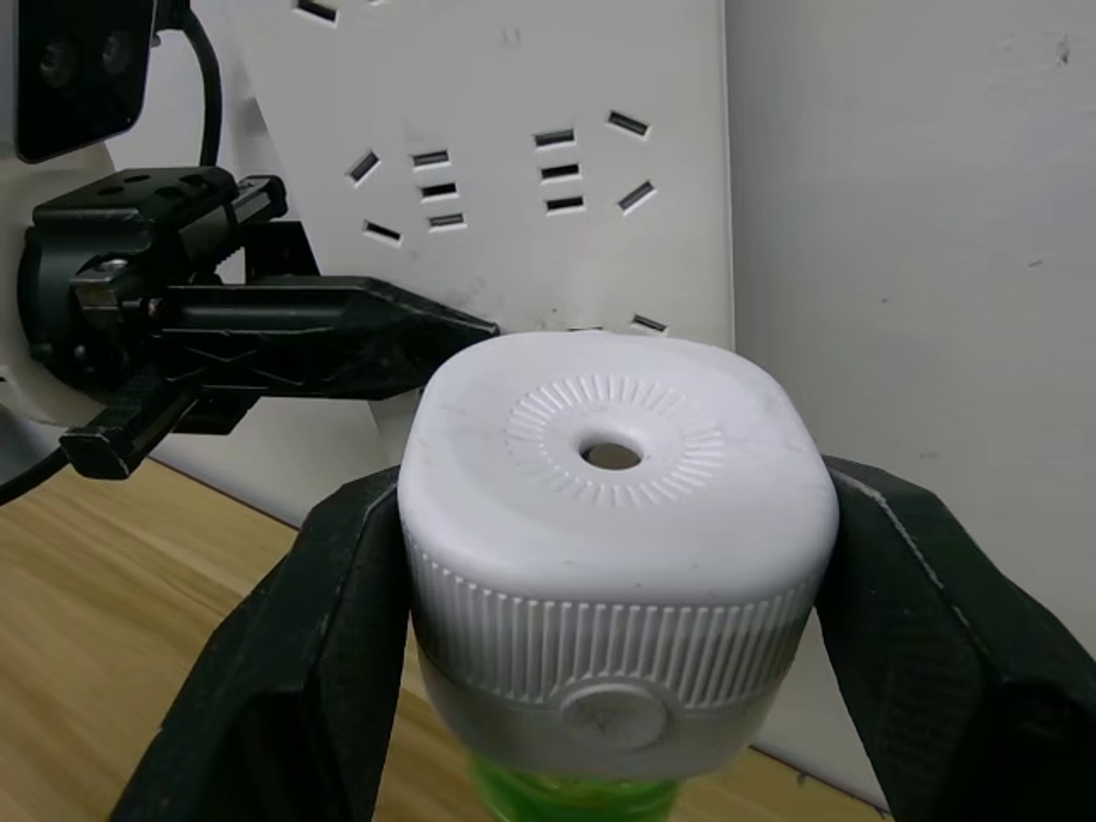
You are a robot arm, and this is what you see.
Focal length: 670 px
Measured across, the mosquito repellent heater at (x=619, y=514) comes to 49 mm.
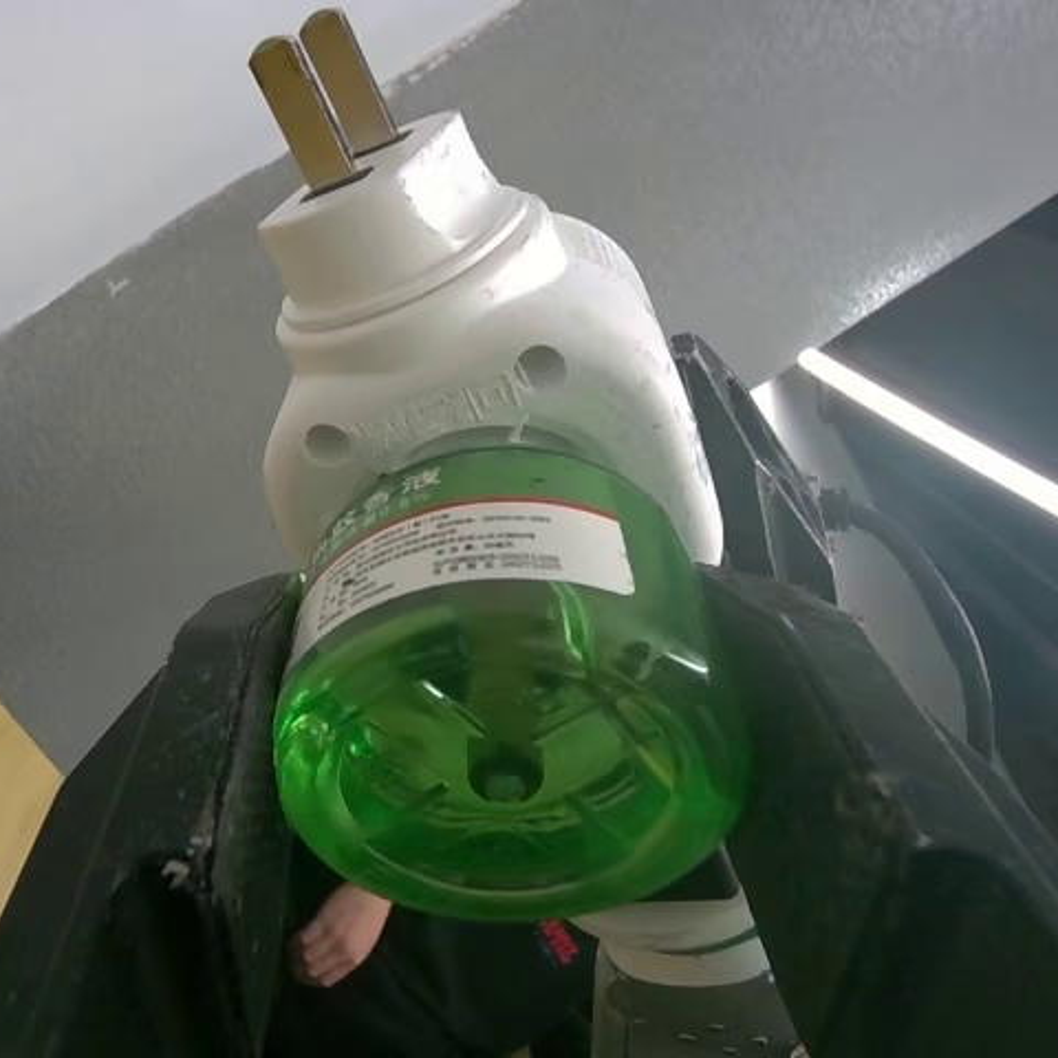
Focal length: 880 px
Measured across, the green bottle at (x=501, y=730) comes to 37 mm.
